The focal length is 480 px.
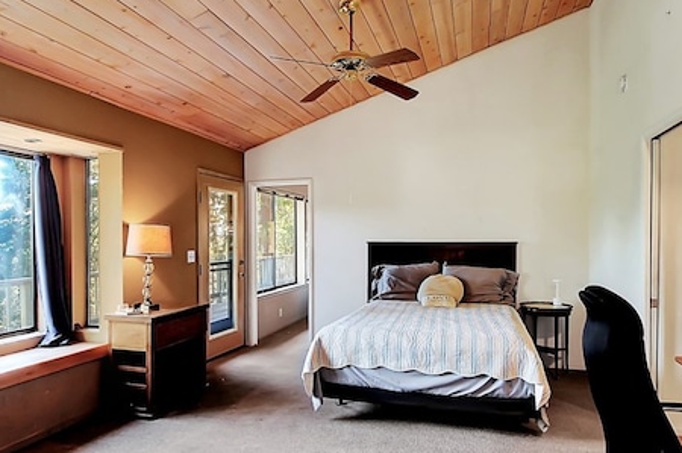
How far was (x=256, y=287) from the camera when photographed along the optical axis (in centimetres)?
615

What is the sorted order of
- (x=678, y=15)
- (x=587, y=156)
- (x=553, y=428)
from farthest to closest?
1. (x=587, y=156)
2. (x=553, y=428)
3. (x=678, y=15)

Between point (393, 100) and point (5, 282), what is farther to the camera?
point (393, 100)

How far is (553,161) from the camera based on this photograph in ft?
16.8

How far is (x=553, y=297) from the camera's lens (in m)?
5.01

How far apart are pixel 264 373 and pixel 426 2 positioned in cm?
363

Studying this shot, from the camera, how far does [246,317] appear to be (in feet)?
19.9

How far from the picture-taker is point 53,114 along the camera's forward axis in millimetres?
3380

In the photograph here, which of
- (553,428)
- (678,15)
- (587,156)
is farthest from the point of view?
(587,156)

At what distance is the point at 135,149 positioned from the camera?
417cm

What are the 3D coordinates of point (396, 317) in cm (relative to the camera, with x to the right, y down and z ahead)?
(45, 76, 396)

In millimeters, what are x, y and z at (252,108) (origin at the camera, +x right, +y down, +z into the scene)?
(-876, -1155, 4838)

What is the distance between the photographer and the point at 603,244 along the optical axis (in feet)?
14.6

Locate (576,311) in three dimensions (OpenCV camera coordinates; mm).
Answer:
(2423, 880, 4961)

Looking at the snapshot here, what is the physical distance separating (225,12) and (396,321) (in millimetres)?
2461

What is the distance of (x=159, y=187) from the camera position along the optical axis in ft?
14.7

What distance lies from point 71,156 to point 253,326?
2995 mm

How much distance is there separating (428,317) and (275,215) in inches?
159

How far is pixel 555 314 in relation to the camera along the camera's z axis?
4576 mm

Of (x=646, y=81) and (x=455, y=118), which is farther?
(x=455, y=118)

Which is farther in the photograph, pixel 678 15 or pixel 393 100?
pixel 393 100

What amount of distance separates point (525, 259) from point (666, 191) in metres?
1.89

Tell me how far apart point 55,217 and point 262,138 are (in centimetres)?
264
